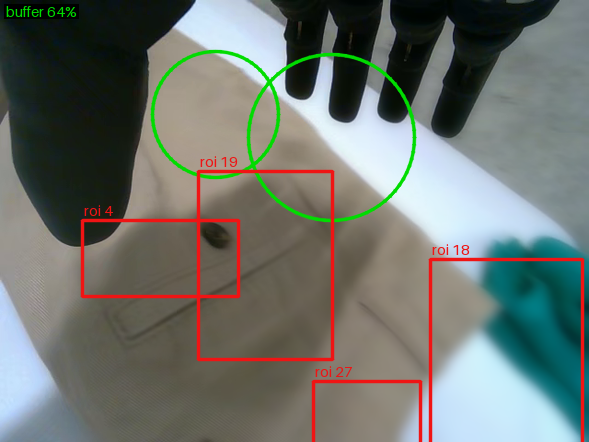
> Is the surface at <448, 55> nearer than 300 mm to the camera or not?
no
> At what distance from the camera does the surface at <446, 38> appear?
557 mm
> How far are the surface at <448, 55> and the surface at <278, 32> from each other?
273 mm
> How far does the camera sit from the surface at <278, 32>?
590 mm
